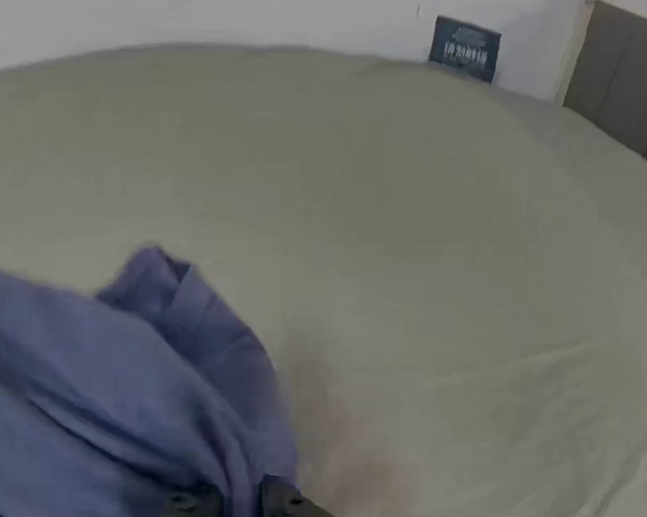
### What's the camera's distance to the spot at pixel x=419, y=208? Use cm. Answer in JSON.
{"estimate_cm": 32}

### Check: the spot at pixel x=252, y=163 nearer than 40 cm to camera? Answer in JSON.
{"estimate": true}

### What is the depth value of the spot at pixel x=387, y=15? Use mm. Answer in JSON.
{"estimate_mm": 793}

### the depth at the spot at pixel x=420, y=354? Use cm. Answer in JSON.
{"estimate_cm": 21}

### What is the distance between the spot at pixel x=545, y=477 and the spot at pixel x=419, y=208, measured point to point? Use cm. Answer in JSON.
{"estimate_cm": 22}

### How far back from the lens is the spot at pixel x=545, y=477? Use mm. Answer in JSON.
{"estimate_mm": 169}

